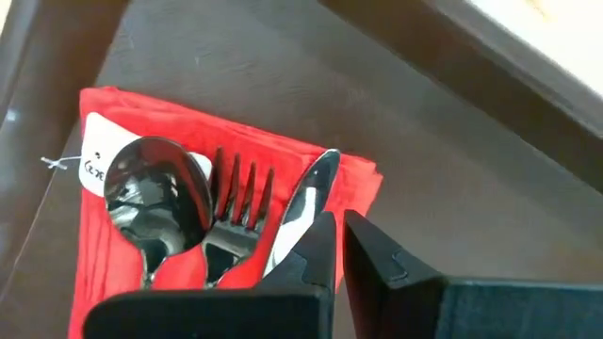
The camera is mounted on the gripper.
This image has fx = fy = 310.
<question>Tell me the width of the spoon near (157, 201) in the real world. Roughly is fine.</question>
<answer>4 centimeters</answer>
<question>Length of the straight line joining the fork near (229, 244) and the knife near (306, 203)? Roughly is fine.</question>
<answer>4 centimeters</answer>
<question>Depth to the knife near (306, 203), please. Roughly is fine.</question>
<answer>13 centimeters</answer>
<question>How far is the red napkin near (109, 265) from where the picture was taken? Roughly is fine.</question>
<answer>14 centimeters</answer>
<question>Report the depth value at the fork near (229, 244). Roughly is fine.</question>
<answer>13 centimeters</answer>
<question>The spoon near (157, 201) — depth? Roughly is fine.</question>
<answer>12 centimeters</answer>
